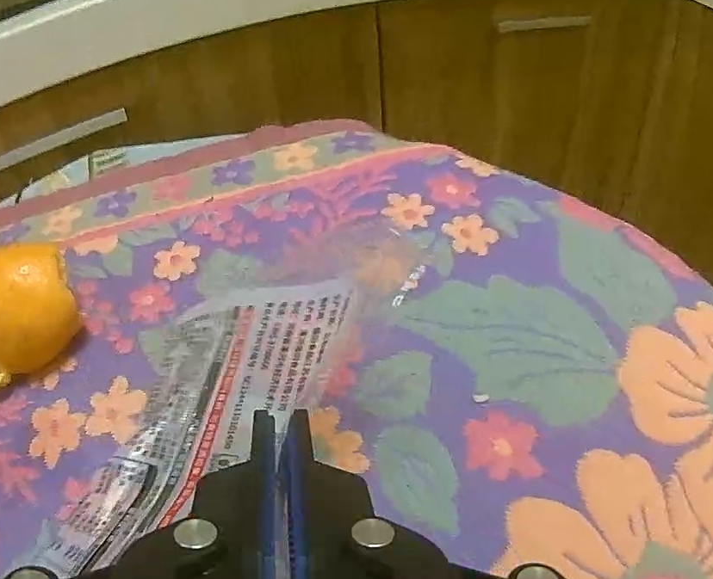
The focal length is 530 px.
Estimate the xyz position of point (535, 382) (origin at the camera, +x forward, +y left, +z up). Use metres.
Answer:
(0.194, -0.069, -0.035)

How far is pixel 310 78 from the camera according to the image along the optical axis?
0.429m

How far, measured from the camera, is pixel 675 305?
21.4 cm

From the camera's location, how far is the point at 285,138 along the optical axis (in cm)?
33.3

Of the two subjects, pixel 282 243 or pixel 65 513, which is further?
pixel 282 243

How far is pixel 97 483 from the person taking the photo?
17.0 cm

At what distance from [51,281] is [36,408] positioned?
0.185ft

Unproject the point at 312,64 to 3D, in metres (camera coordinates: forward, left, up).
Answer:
(0.420, 0.033, 0.191)

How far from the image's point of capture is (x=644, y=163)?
2.353 ft

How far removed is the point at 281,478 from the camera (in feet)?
0.336

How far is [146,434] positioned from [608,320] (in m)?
0.195

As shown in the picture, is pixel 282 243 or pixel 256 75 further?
pixel 256 75

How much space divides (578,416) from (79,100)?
0.380m

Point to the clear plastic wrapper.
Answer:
(213, 423)

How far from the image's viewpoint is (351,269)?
0.798 ft

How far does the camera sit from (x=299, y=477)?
0.098m

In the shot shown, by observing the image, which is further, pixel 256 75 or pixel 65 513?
pixel 256 75

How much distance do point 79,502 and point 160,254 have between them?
138mm
